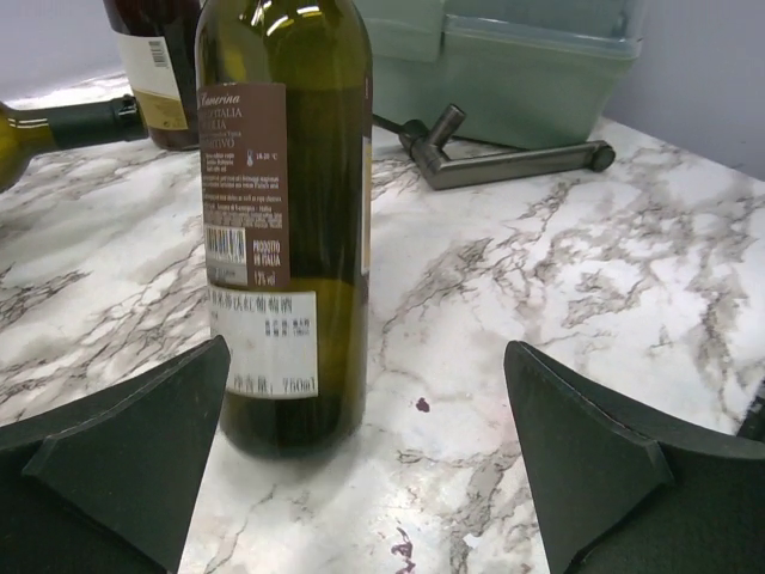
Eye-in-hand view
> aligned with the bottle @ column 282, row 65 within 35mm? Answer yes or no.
No.
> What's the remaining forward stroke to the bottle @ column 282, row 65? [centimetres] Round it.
9
